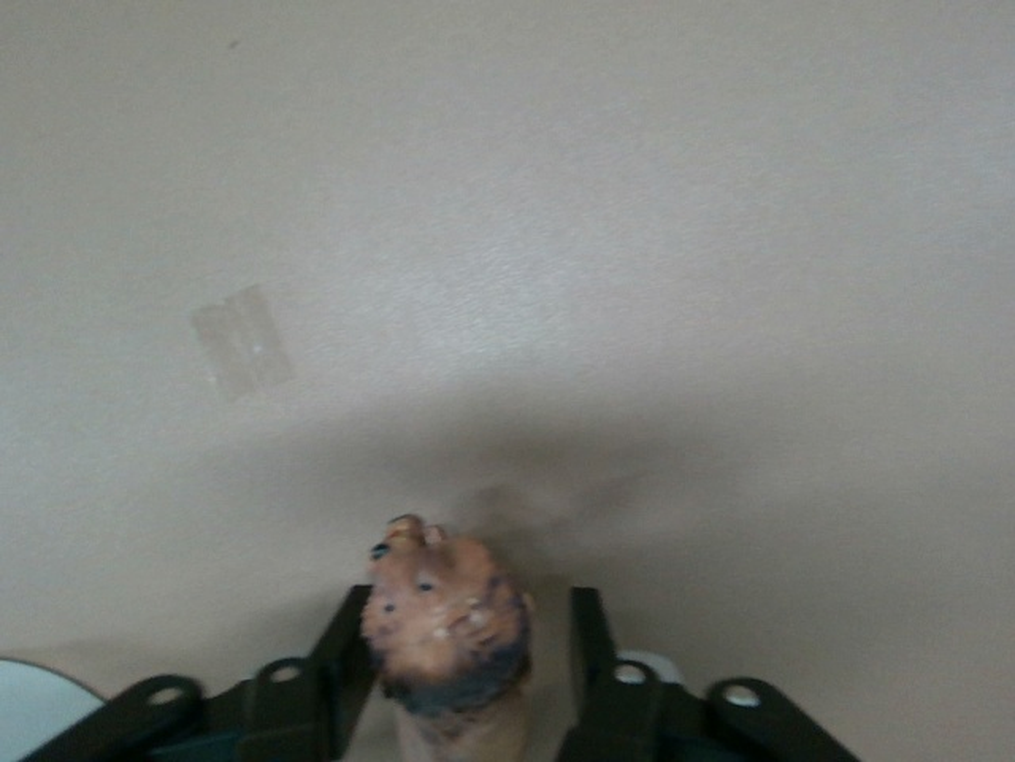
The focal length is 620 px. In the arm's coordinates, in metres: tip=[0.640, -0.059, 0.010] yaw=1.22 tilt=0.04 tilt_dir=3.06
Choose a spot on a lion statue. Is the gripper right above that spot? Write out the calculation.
Lion statue: pixel (448, 619)
Going straight down, the gripper lands at: (474, 620)
Offset right in the picture ~ -0.001 m
Offset up in the picture ~ 0.022 m
Picture right, in the arm's axes = (cos(yaw), sin(yaw)) = (cos(1.22), sin(1.22)) = (0.344, 0.939)
Picture up, in the arm's axes = (-sin(yaw), cos(yaw)) = (-0.939, 0.344)
Move = offset right * picture right + offset up * picture up = -0.001 * (0.344, 0.939) + 0.022 * (-0.939, 0.344) = (-0.021, 0.007) m
New position = tip + move = (0.640, -0.059) + (-0.021, 0.007) = (0.619, -0.052) m
Length of the move = sqrt((-0.021)**2 + 0.007**2) = 0.022 m
Lined up (within 0.02 m)? 0.022 >= 0.02, so no
